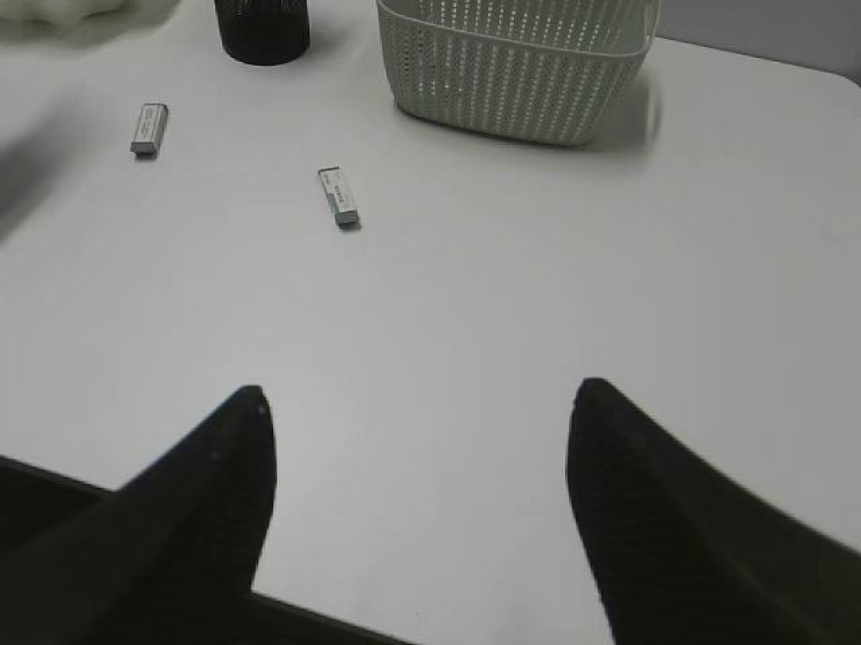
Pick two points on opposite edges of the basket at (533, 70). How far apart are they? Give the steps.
Real size ~ 18.6 cm
Opposite edges: (386, 72), (635, 72)
Size in pixels = 635 - 386 = 249 px
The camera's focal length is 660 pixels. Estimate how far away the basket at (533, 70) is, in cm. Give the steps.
Depth = focal length * real size / size in pixels = 660 * 18.6 / 249 = 49.3 cm
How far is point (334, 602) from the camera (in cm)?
31.4
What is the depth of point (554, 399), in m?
0.388
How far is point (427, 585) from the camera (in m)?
0.321
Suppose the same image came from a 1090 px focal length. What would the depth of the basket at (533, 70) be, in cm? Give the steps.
Depth = focal length * real size / size in pixels = 1090 * 18.6 / 249 = 81.4 cm
